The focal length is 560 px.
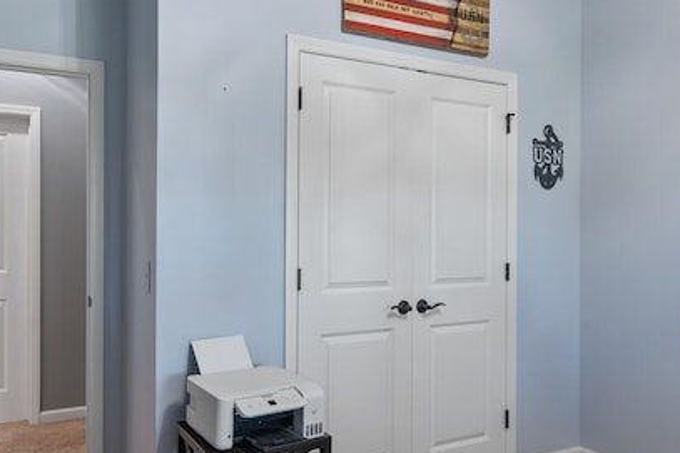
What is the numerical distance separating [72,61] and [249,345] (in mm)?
1619

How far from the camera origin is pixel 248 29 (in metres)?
2.32

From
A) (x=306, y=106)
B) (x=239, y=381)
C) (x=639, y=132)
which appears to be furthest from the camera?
(x=639, y=132)

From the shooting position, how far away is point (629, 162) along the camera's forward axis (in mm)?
3206

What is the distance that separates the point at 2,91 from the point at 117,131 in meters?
1.35

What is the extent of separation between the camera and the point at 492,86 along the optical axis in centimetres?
307

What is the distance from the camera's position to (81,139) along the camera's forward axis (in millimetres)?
3768

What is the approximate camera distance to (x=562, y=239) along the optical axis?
3.37 metres

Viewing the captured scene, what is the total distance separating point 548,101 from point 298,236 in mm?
1761

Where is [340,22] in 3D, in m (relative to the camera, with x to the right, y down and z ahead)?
(-0.01, -0.92, 2.58)

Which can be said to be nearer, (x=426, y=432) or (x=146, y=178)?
(x=146, y=178)

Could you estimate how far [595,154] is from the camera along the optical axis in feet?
11.0

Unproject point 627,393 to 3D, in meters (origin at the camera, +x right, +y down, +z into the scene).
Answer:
(1.51, 0.89, 3.19)

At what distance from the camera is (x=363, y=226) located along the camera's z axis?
8.63 ft

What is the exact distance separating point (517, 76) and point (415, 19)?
720 millimetres

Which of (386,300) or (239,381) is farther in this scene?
(386,300)

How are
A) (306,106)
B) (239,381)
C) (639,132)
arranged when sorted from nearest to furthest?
(239,381)
(306,106)
(639,132)

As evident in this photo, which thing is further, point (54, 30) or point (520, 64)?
point (520, 64)

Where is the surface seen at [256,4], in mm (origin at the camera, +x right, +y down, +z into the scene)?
(-354, -927, 2342)

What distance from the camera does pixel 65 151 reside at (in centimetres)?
372

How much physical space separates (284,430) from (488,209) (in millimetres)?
1650

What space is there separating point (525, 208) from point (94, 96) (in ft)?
7.68

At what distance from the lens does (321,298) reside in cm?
251
